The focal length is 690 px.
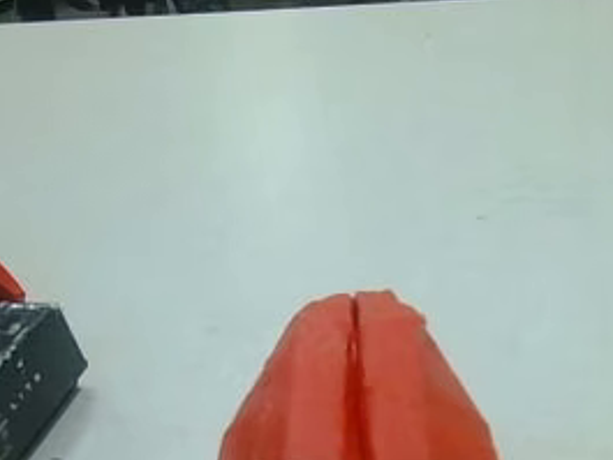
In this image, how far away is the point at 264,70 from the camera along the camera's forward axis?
22.06 inches

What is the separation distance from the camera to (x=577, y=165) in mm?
342

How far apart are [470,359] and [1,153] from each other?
344mm

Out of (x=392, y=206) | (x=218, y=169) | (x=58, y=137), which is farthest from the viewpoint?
(x=58, y=137)

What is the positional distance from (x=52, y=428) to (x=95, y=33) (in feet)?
2.04

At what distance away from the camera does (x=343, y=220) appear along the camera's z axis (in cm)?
31.4

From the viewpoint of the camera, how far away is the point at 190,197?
35.5 centimetres

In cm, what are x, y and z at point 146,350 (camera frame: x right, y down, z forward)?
(-5.5, 4.1, 23.8)

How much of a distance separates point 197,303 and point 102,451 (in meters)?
0.08

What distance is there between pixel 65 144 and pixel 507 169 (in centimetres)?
26.7

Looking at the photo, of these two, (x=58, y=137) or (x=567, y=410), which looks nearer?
(x=567, y=410)

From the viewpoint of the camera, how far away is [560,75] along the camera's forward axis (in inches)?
18.76

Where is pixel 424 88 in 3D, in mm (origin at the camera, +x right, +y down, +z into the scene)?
(78, -91, 480)

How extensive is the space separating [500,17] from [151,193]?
40.1 centimetres

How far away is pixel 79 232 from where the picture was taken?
333 mm

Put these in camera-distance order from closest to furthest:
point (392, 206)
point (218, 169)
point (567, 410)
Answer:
point (567, 410)
point (392, 206)
point (218, 169)

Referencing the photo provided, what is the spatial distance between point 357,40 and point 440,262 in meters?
0.39

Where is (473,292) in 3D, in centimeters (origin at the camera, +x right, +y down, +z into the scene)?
(6.1, 2.2, 24.9)

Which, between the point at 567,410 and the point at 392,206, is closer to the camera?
the point at 567,410

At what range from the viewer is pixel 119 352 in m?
0.24

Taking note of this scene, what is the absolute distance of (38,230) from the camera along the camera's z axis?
34.1 cm

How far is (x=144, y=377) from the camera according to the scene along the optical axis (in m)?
0.22
